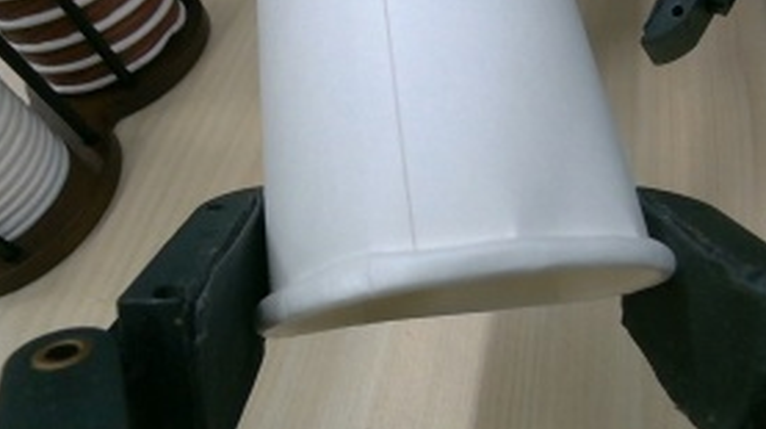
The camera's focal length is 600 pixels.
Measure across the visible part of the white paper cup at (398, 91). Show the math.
Physical span ≈ 4.7 cm
Edges: (263, 94), (601, 89)
Span in pixels = √((601 - 263)² + (94 - 89)²) = 338 px
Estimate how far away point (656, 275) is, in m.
0.078
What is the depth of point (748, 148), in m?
0.217
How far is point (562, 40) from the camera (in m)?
0.081
